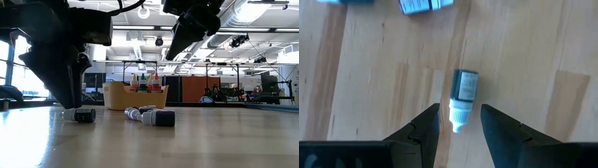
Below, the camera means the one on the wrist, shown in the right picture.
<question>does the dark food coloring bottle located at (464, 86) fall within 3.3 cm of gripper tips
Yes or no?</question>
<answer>Yes</answer>
